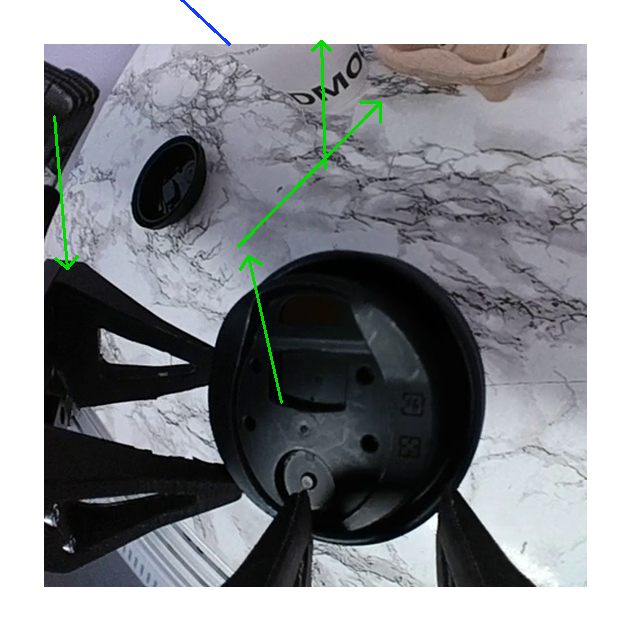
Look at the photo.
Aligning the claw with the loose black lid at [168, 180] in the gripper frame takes 189mm to the left and 59mm up.
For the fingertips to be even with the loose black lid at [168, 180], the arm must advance 281mm.
